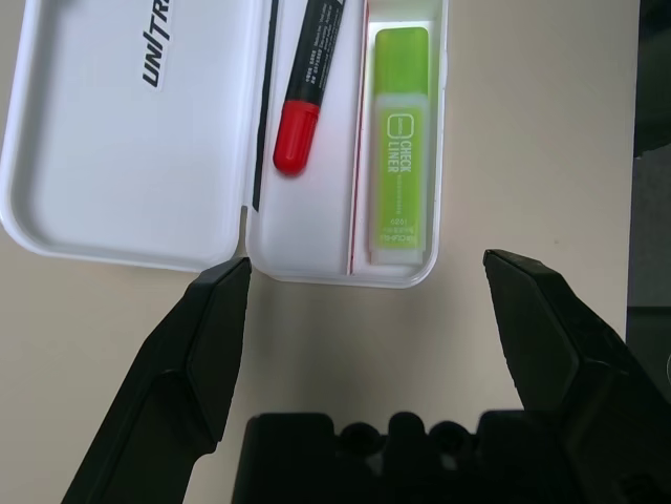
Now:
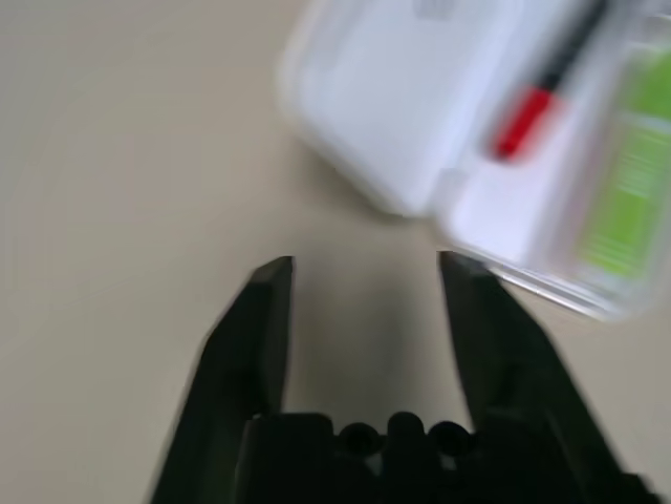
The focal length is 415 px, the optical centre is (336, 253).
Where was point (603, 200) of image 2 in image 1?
[381, 184]
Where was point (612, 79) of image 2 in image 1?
[361, 66]
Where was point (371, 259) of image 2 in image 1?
hidden
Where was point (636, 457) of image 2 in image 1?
[477, 395]
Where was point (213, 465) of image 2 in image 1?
on the gripper
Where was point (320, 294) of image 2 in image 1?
hidden
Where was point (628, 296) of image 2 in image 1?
[431, 260]
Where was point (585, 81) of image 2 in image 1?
[339, 75]
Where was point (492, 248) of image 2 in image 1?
[306, 260]
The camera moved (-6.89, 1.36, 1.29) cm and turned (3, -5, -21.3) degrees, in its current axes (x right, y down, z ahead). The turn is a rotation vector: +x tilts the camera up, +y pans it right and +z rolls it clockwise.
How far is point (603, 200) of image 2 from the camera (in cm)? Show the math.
Match in image 1: (381, 184)
Lens distortion: small
Without the rotation = (381, 184) rotated by (-3, 5, 21.3) degrees = (435, 233)
Disparity in x = 435 − 603 = -168 px
Pixels from centre = 435 − 336 = 99 px
Depth = (focal length × move right − pixels from centre × move ahead) ÷ disparity = (415 × (-6.89) − 99 × 1.29) ÷ (-168) = (-2859.35 − 127.71) ÷ (-168) = -2987.06 ÷ (-168) = 17.8 cm
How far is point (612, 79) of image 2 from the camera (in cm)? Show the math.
Match in image 1: (361, 66)
Lens distortion: small
Without the rotation = (361, 66) rotated by (-3, 5, 21.3) degrees = (458, 117)
Disparity in x = 458 − 612 = -154 px
Pixels from centre = 458 − 336 = 122 px
Depth = (focal length × move right − pixels from centre × move ahead) ÷ disparity = (415 × (-6.89) − 122 × 1.29) ÷ (-154) = (-2859.35 − 157.38) ÷ (-154) = -3016.73 ÷ (-154) = 19.6 cm
